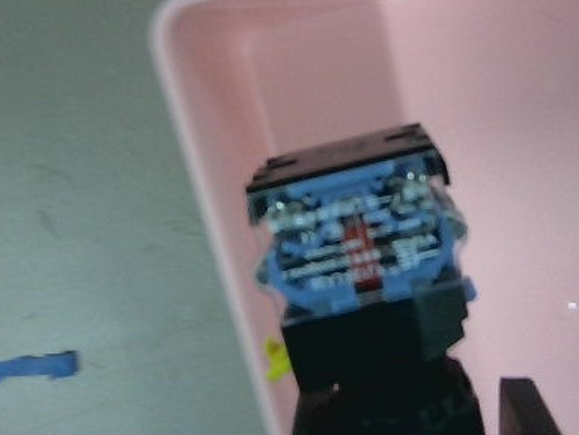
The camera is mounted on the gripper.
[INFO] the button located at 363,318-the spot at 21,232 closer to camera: the button located at 363,318
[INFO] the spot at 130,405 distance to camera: 13.5 inches
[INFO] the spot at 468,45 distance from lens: 11.2 inches
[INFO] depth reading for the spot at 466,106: 11.5 inches
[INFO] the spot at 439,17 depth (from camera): 11.1 inches
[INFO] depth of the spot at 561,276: 12.0 inches
